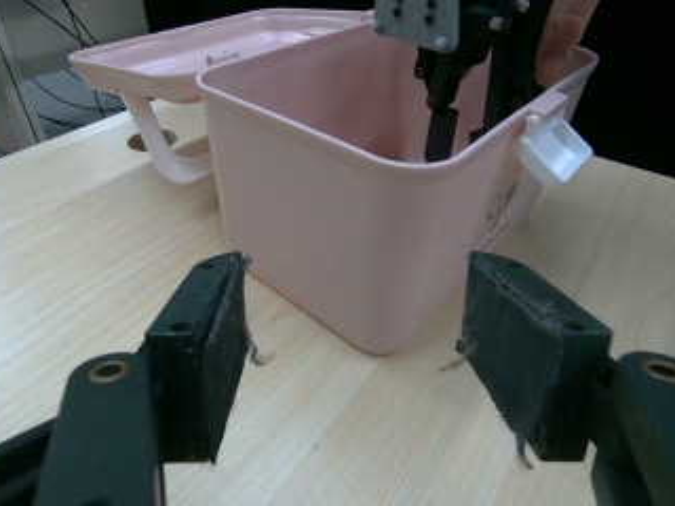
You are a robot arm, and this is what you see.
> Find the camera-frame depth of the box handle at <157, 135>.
Maybe 0.320 metres.
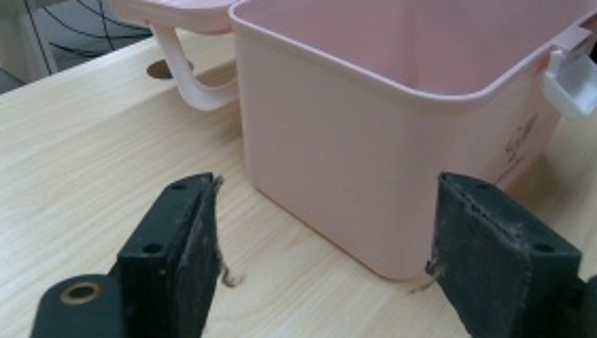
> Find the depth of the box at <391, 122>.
Maybe 0.206 metres.
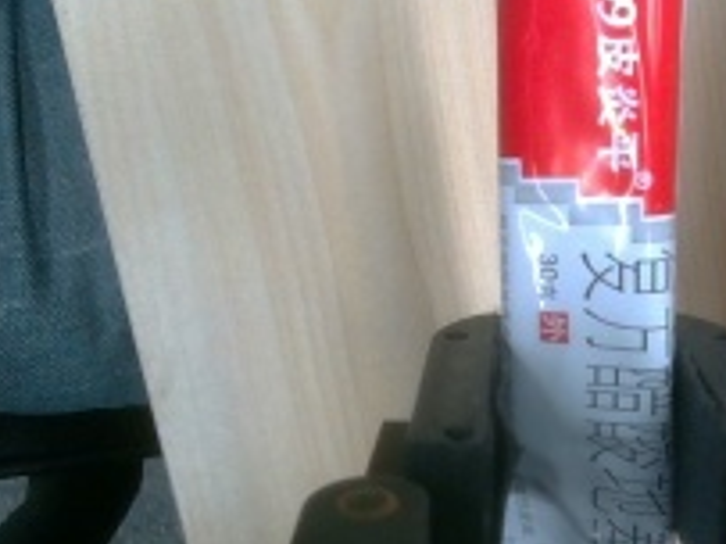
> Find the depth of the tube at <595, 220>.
Maybe 0.069 metres.
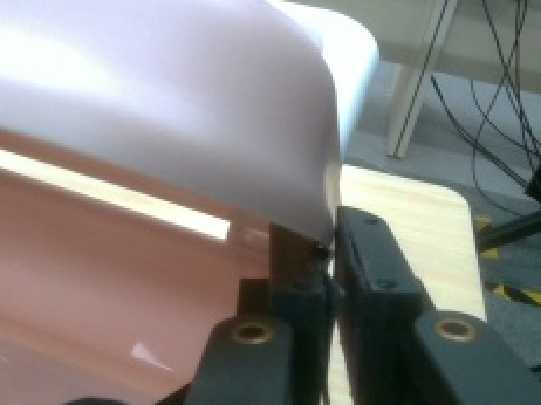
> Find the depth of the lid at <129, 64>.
Maybe 0.067 metres.
